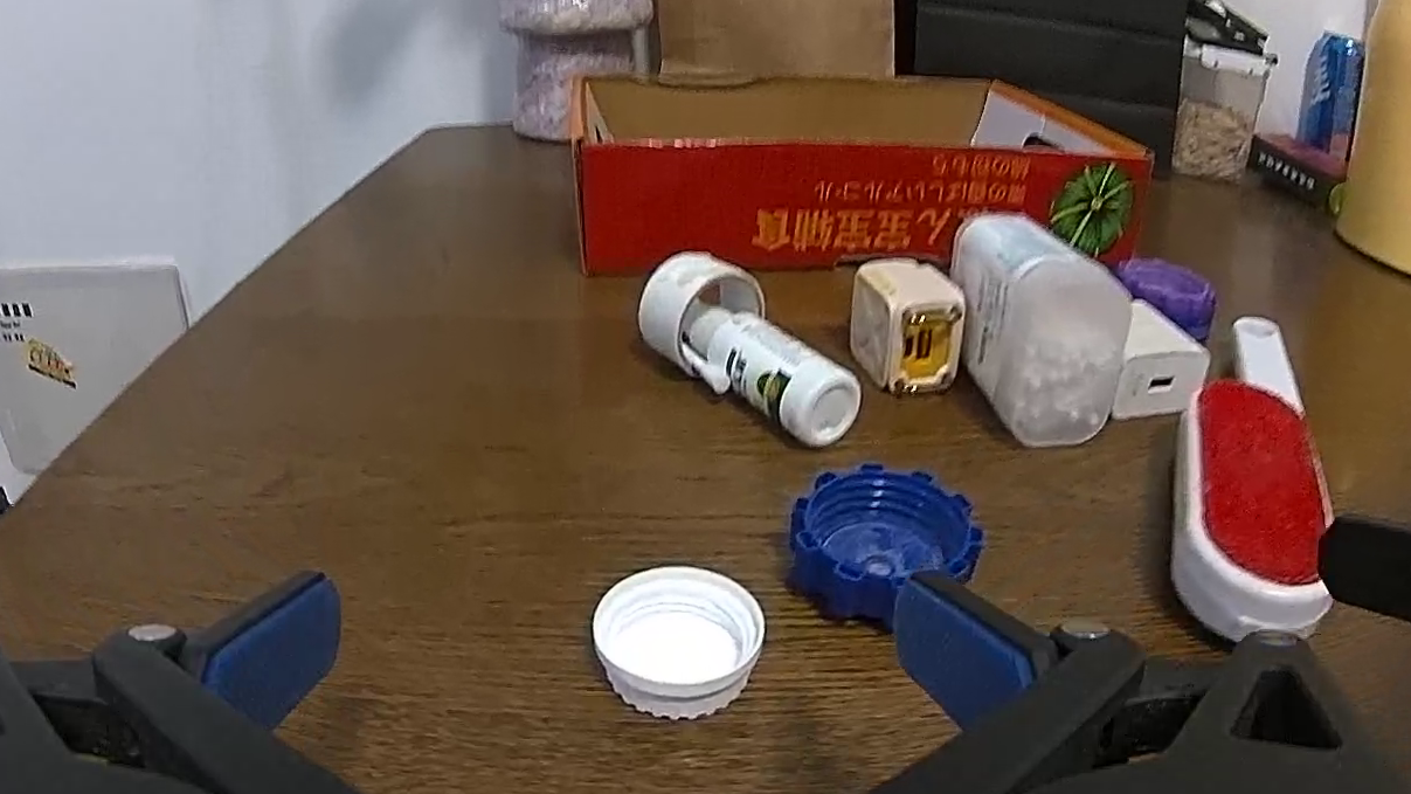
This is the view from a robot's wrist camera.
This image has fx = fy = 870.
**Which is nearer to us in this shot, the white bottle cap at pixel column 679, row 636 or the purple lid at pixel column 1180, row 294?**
Of the white bottle cap at pixel column 679, row 636 and the purple lid at pixel column 1180, row 294, the shallower in depth is the white bottle cap.

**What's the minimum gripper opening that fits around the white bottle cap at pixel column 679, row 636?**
The estimated width of the white bottle cap at pixel column 679, row 636 is 4.1 cm.

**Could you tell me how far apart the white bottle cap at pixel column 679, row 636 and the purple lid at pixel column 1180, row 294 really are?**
From the white bottle cap at pixel column 679, row 636 to the purple lid at pixel column 1180, row 294 it is 32.4 cm.

